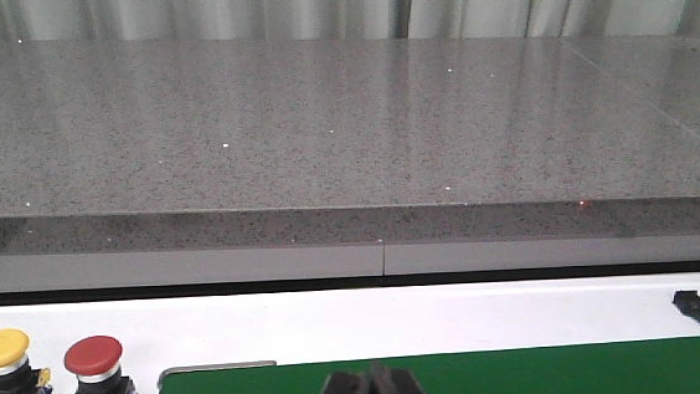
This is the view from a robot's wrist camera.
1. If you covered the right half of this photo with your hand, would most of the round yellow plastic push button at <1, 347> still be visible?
yes
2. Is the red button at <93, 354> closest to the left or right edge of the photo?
left
